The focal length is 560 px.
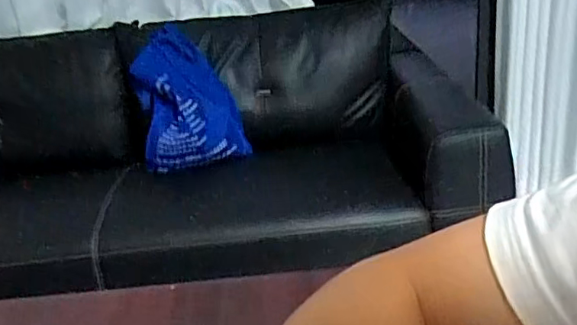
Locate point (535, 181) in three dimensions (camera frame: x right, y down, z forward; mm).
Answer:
(855, 65, 1944)

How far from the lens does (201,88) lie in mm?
1568

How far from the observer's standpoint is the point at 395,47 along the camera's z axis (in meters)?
2.08

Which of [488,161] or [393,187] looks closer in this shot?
[488,161]

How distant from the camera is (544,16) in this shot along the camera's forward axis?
1.82m

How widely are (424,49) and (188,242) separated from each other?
1.30 meters

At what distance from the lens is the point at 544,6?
181.7cm

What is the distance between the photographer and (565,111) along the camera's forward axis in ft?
6.43

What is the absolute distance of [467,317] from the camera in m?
0.29

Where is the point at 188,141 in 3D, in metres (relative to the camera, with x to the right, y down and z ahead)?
(-0.279, -0.058, 1.558)

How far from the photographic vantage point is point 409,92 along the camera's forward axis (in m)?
1.85

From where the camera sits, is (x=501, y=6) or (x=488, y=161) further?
(x=501, y=6)

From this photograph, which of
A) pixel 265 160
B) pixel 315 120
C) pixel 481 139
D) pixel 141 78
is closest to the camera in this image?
pixel 481 139

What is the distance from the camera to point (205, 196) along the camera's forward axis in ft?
5.49

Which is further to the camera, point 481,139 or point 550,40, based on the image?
point 550,40

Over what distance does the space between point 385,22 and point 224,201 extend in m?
0.86

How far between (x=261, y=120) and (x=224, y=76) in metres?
0.18

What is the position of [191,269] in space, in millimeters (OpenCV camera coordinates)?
(-241, 268, 1401)

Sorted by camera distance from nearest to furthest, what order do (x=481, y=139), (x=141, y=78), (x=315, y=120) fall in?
(x=481, y=139)
(x=141, y=78)
(x=315, y=120)

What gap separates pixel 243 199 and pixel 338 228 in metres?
0.46

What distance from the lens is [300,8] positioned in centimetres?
186.8

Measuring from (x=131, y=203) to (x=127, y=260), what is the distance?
0.25 m

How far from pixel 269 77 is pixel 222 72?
180 millimetres
